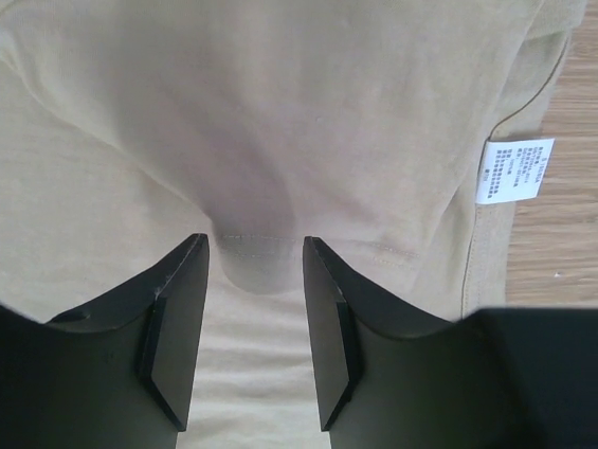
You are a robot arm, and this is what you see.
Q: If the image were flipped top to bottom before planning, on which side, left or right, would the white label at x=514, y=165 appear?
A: Right.
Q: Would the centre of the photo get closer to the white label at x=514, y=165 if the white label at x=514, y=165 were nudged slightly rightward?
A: No.
